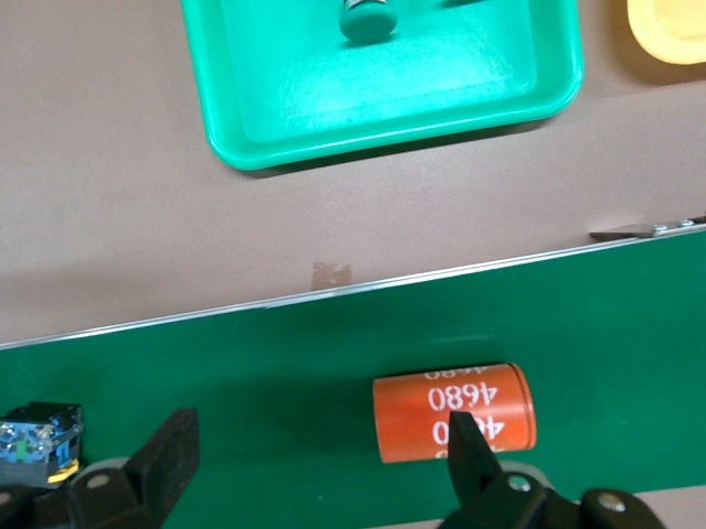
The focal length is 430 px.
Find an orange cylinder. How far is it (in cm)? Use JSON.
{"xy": [415, 405], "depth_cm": 22.6}
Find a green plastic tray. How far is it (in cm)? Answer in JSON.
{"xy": [290, 93], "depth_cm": 30.7}
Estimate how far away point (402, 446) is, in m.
0.225
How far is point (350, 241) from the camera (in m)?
0.316
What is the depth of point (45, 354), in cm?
26.5
